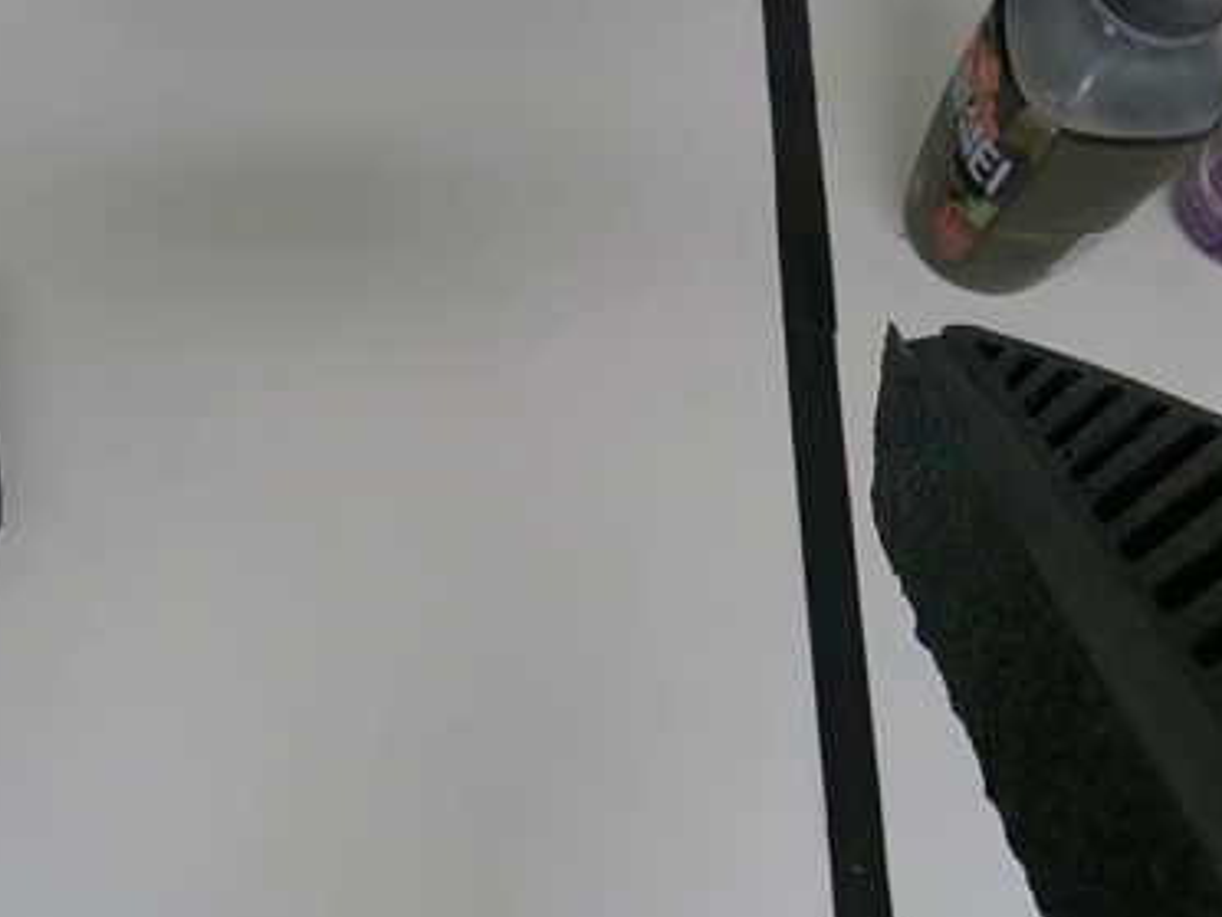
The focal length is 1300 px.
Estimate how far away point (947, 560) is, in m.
0.10
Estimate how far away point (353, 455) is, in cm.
45.2
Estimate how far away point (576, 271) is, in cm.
48.4
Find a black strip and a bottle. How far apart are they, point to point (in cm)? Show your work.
Black strip: at (793, 87), depth ~ 52.1 cm
Bottle: at (1092, 87), depth ~ 37.1 cm
Difference in the image plane ~ 6.0 cm
Depth difference = 52.1 - 37.1 = 15.0 cm
Total distance = sqrt(difference in the image plane**2 + depth difference**2) = sqrt(6.0**2 + 15.0**2) = 16.2 cm
